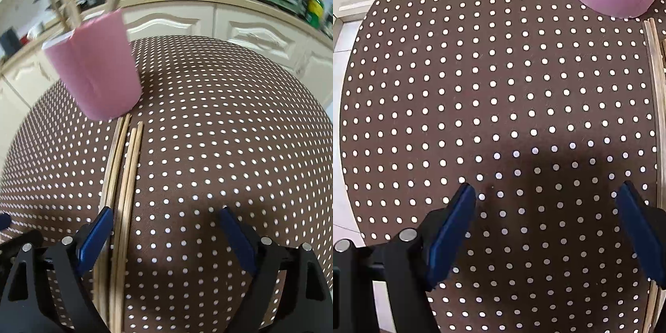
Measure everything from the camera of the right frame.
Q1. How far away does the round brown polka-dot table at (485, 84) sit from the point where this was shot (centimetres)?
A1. 15.2

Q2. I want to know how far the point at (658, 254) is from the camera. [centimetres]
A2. 6.7

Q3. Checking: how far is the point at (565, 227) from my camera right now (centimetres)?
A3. 14.5

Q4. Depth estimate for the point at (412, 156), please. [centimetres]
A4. 15.3

